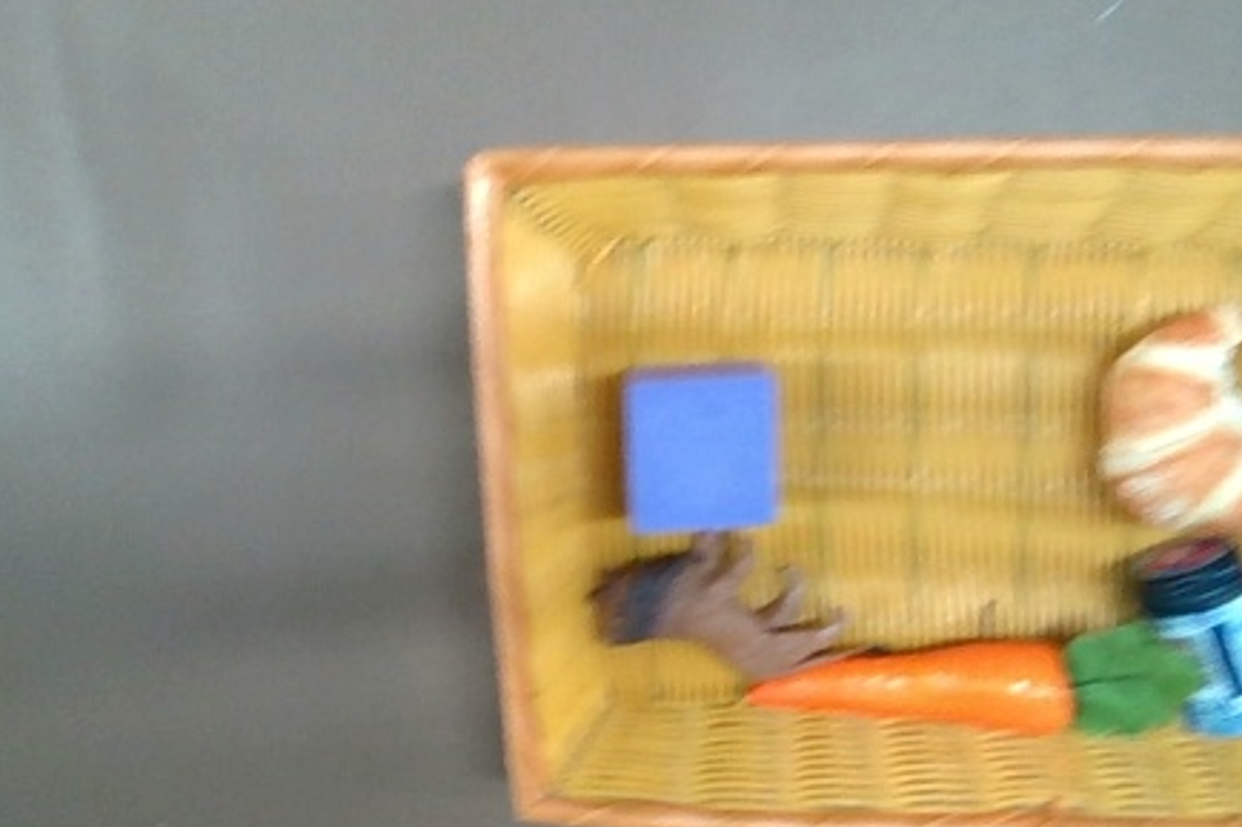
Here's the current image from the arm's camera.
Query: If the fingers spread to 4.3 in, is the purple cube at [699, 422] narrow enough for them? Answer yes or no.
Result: Yes
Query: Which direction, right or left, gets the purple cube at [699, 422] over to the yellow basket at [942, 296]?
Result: right
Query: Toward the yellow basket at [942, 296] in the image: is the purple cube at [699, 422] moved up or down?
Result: up
